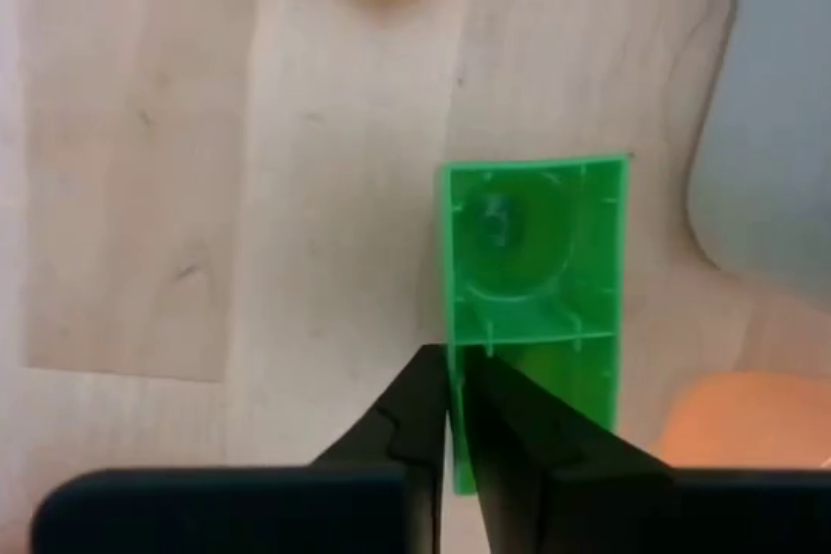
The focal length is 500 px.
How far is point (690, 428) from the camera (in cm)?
14.1
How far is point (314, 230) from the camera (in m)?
0.121
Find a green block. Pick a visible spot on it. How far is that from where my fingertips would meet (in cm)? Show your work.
Where the fingertips would meet: pixel (452, 364), depth ≈ 10.9 cm
Green block: pixel (530, 213), depth ≈ 10.2 cm
Ahead = object depth - fingertip depth = 10.2 - 10.9 = -0.7 cm
Right of the fingertips ≈ 1.5 cm
Down from the fingertips ≈ -3.2 cm
Total distance = sqrt(ahead^2 + right^2 + down^2) = sqrt((-0.7)^2 + 1.5^2 + (-3.2)^2) = 3.6 cm
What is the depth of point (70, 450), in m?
0.127
